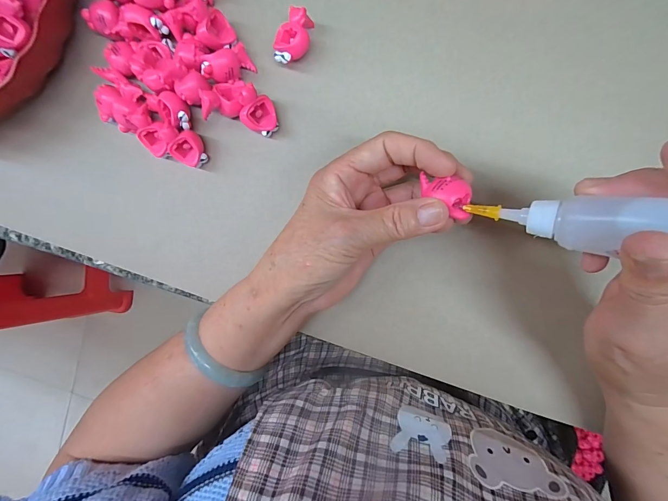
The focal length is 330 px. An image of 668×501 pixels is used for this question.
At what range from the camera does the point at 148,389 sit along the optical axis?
0.22 metres

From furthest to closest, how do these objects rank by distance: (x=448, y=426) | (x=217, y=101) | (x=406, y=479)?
(x=217, y=101)
(x=448, y=426)
(x=406, y=479)

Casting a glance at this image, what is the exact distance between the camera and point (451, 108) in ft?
0.77

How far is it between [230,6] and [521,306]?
0.31 metres

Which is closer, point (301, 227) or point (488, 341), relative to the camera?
point (301, 227)

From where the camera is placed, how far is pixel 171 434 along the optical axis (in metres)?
0.23

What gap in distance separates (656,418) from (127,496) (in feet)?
0.97

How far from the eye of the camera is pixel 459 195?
0.18 m

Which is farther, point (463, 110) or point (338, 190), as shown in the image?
point (463, 110)

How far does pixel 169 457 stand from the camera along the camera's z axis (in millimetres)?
228

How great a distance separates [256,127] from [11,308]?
138.4cm

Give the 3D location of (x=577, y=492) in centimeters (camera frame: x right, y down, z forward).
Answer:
(13.1, 13.0, 17.6)

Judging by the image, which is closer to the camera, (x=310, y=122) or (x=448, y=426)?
(x=448, y=426)

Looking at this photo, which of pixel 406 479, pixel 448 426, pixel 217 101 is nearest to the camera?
pixel 406 479

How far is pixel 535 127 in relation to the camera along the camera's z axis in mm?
231

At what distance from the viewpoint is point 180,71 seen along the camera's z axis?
0.23 meters

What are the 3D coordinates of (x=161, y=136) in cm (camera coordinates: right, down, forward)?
(-12.6, -8.3, 23.7)

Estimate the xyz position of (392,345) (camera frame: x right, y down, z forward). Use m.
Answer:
(0.045, 0.074, 0.254)

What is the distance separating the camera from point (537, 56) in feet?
0.75

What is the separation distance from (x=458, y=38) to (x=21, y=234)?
39.8 cm

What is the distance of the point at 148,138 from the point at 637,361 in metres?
0.33

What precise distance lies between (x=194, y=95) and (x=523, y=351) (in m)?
0.30

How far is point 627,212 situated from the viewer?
122 millimetres
